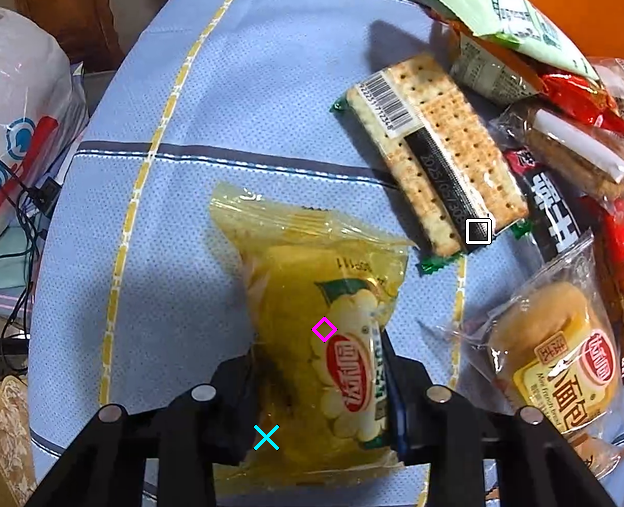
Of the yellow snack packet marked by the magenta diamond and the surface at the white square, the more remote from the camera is the surface at the white square.
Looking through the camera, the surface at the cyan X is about 9 cm away.
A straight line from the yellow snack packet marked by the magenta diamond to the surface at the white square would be 8 cm long.
